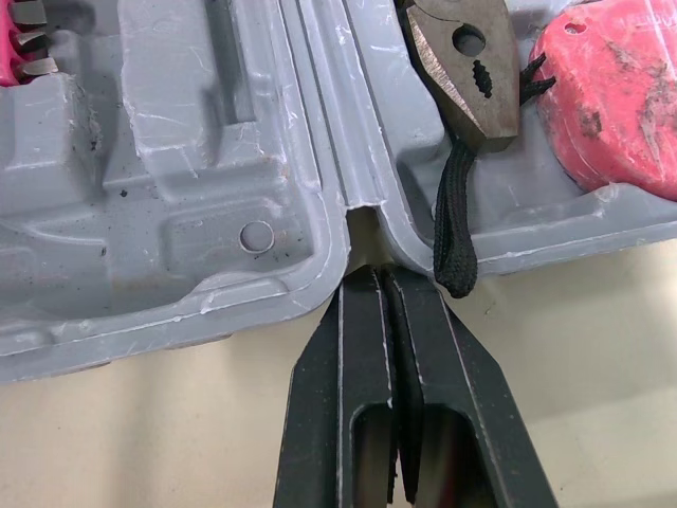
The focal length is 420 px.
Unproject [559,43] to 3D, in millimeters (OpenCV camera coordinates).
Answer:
(55, -52, 102)

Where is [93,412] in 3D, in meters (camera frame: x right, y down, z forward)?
(-0.060, 0.039, 0.100)

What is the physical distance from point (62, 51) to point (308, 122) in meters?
0.070

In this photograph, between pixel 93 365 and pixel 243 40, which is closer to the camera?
pixel 93 365

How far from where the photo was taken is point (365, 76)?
0.098 m

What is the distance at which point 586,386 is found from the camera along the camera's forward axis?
0.341 ft

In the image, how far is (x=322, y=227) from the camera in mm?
86

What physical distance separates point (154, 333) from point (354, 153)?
0.181 feet

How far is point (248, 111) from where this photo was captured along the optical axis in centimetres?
10.2

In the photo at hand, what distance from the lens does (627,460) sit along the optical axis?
100 millimetres

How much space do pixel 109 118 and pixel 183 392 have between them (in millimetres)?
72

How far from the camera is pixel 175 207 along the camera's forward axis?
101 millimetres

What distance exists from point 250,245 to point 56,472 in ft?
0.228

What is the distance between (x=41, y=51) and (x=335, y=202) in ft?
0.288

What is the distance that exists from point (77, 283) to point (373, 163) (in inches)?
2.90

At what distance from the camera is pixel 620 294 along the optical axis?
11.2 centimetres

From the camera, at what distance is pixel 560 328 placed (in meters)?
0.108

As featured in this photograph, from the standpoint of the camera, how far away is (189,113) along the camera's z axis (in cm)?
9.5

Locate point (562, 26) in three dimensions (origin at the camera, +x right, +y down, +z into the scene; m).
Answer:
(0.056, -0.057, 0.103)
